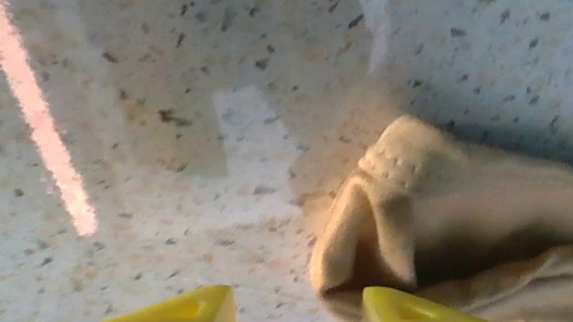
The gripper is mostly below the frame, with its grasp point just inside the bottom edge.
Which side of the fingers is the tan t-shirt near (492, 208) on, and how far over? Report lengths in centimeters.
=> 4.4 right
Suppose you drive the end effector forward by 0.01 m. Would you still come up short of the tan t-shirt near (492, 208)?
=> Yes.
